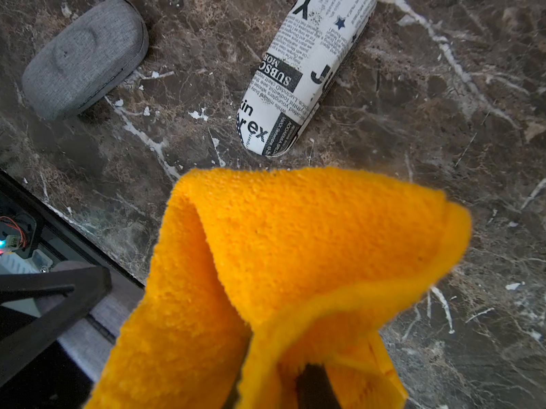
- the point at (477, 301) depth from viewpoint (centimeters): 21.3
- est. distance the point at (361, 147) to the point at (100, 217) (centimeters): 33.8
- farther of the point at (539, 82) and the point at (16, 32): point at (16, 32)
- straight-line distance the point at (267, 306) to the point at (16, 32) (centimeters): 46.6
